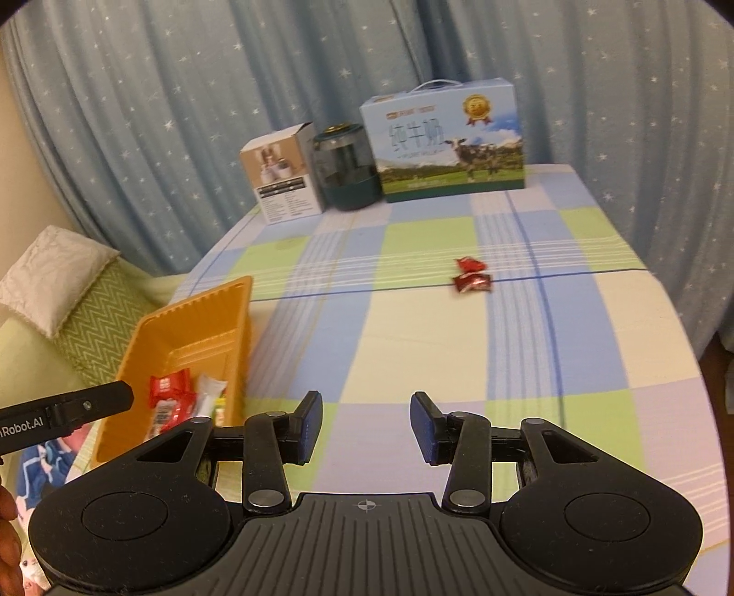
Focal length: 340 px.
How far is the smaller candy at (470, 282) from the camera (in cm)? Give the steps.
Real span: about 4.8 cm
Edge pixels: (454, 283), (492, 281)
Span in pixels = sqrt((492 - 454)^2 + (283 - 281)^2) = 38 px
Depth = focal length * real span / span in pixels = 340 * 4.8 / 38 = 42.9 cm
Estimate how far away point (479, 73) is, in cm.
56.1
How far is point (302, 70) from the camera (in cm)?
66.8
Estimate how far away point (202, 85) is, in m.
0.703
